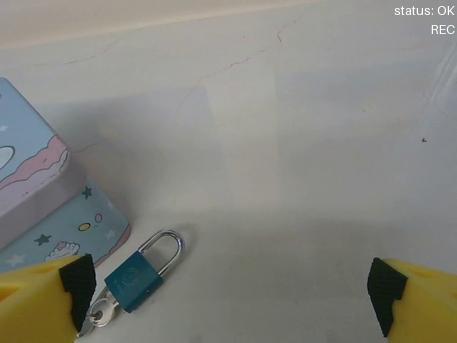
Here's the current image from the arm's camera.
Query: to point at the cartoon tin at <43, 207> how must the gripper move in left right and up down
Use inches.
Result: 3.4 inches to the left; 0.0 inches up
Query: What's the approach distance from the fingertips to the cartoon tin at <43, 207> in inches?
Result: 1.5 inches
